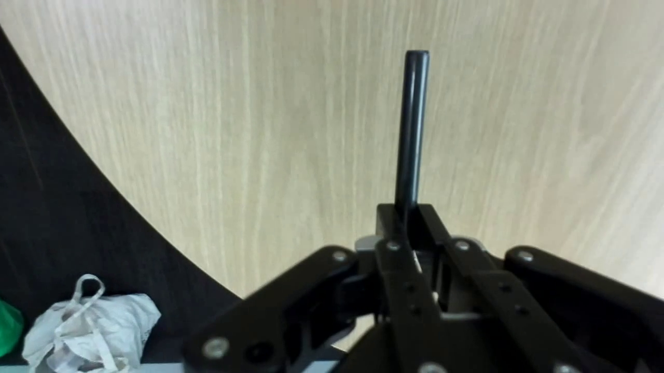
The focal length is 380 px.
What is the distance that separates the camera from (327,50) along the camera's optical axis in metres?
0.236

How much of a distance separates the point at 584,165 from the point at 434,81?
5.49 inches

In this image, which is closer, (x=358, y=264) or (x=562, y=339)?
(x=562, y=339)

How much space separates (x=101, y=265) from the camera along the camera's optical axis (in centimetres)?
124.2

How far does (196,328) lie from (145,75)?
135.7 cm

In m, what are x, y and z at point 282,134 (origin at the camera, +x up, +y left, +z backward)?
(0.036, 0.036, -0.263)

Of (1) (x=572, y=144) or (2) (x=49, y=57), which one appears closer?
(2) (x=49, y=57)

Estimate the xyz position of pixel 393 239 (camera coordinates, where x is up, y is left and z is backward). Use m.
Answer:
(-0.018, -0.020, -0.133)

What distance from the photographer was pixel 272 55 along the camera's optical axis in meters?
0.236

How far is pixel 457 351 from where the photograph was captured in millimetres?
80

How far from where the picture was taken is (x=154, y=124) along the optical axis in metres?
0.252

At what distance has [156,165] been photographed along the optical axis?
0.267 meters

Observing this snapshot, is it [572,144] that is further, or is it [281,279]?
[572,144]

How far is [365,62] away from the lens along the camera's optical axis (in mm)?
241

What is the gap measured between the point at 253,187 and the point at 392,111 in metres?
0.114

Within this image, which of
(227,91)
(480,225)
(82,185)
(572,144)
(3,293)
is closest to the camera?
(227,91)

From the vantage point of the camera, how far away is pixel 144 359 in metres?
1.305

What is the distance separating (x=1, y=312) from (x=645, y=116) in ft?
5.552

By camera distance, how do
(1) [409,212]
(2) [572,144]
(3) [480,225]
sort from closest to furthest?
(1) [409,212] → (2) [572,144] → (3) [480,225]

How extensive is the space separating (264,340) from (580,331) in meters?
0.086

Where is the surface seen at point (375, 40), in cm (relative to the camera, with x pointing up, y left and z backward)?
(9.0, -2.5, -23.5)

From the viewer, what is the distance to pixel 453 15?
229 mm

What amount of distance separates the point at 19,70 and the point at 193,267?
2.343 ft
